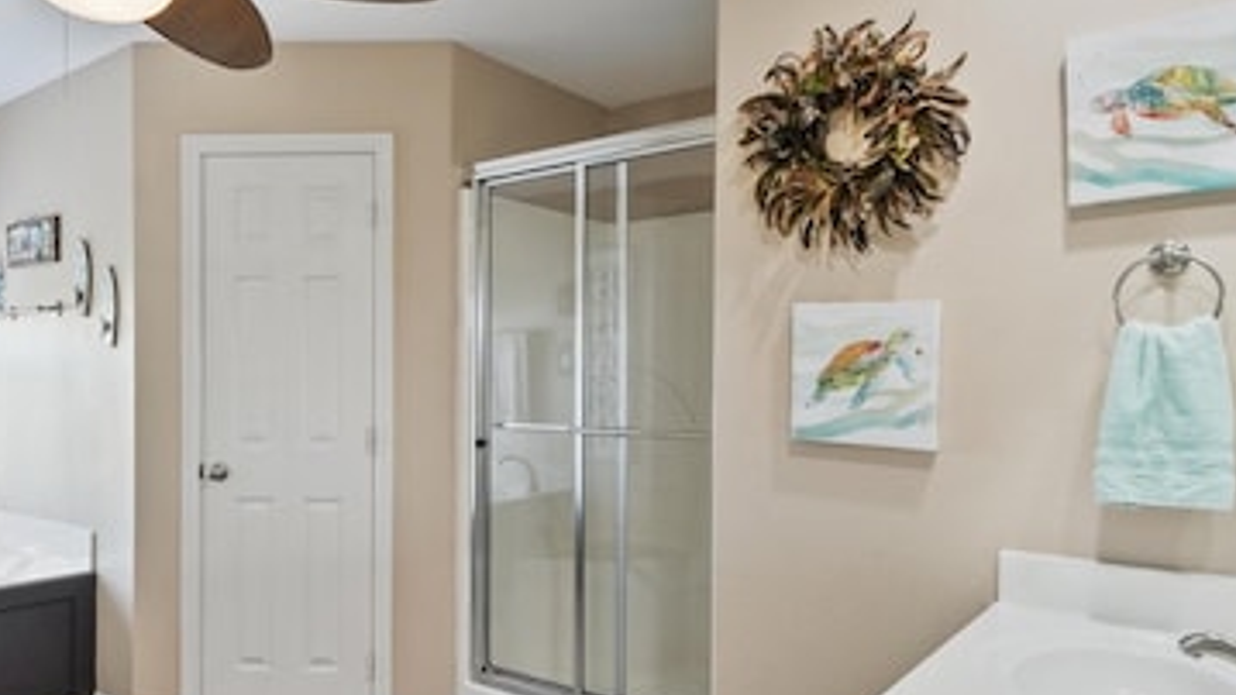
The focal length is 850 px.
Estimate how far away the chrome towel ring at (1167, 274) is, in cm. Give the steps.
Edges: (1112, 285), (1227, 286)
Real span ≈ 20.2 cm
Span in the image = sqrt((1227 - 1112)^2 + (286 - 285)^2) = 115 px
Depth = focal length * real span / span in the image = 850 * 20.2 / 115 = 149.3 cm
